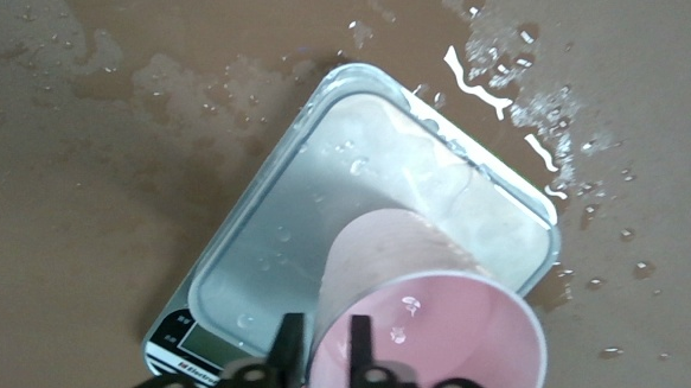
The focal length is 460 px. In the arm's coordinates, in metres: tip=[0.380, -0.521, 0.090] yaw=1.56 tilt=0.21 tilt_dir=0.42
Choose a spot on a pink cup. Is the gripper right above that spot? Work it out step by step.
Pink cup: pixel (448, 322)
Going straight down, the gripper lands at: (326, 359)
Gap right in the image ~ 0.055 m
Gap up in the image ~ -0.011 m (measured parallel to the ground, though from here the point appears above the landing spot)
Image right, in the arm's axes = (cos(yaw), sin(yaw)) = (cos(1.56), sin(1.56)) = (0.011, 1.000)
Image up, in the arm's axes = (-sin(yaw), cos(yaw)) = (-1.000, 0.011)
Move = gap right * image right + gap up * image up = 0.055 * (0.011, 1.000) + (-0.011) * (-1.000, 0.011) = (0.012, 0.055) m
New position = tip + move = (0.380, -0.521) + (0.012, 0.055) = (0.392, -0.466) m
Distance to move = sqrt(0.012**2 + 0.055**2) = 0.056 m
Lined up (within 0.02 m)? 0.056 >= 0.02, so no
